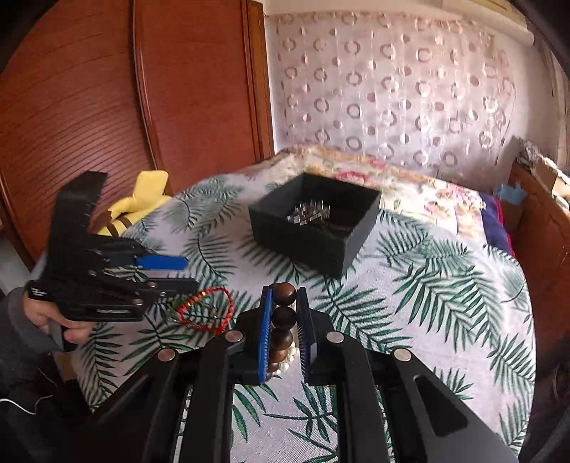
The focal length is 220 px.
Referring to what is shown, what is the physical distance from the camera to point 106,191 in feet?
2.172

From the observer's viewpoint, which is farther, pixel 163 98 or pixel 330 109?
pixel 330 109

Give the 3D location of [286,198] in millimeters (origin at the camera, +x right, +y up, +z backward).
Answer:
(3, 61, -315)

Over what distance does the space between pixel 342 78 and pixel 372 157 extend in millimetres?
810

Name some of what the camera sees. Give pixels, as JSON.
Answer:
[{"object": "dark wooden bead bracelet", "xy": [284, 317]}]

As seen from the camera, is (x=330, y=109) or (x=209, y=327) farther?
(x=330, y=109)

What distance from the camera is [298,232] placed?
0.754ft

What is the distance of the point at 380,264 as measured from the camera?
0.808ft

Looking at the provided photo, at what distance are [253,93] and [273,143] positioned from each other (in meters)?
1.212

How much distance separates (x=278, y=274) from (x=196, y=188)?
1.076ft

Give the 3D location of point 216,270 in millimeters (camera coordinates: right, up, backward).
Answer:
(-84, -38, -261)

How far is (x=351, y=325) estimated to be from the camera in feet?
0.621

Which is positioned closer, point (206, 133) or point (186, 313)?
point (186, 313)

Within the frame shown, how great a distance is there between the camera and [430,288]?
8.17 inches

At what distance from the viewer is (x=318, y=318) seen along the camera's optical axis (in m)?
0.093

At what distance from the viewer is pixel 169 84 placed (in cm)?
68.6

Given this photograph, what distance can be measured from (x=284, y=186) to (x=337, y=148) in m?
1.971

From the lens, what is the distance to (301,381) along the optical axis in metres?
0.153
